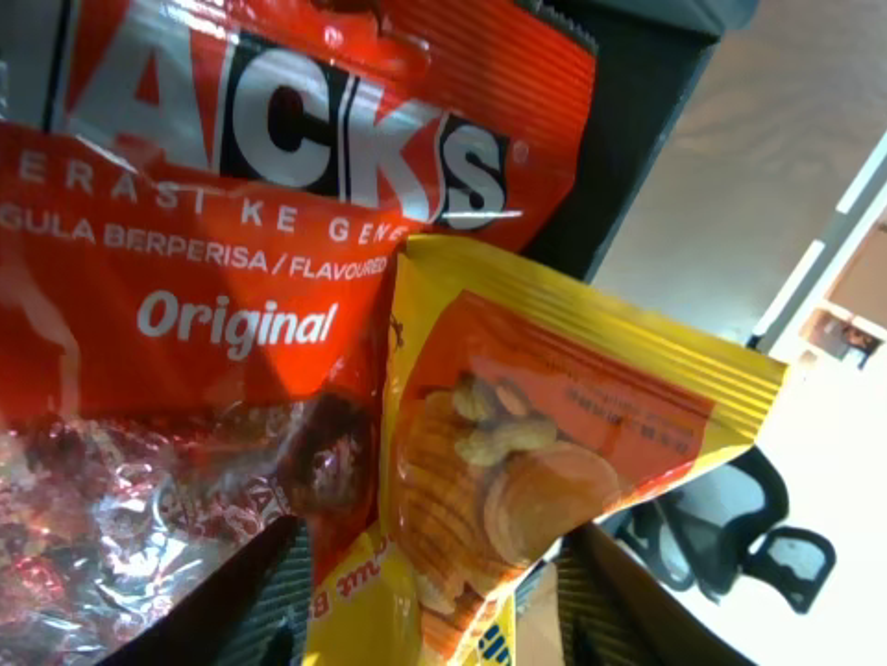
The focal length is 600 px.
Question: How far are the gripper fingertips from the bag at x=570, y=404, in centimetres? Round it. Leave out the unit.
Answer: 3

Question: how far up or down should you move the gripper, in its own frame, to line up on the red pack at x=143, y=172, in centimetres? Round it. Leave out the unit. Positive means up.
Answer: 6

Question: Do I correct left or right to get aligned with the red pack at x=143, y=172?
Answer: left

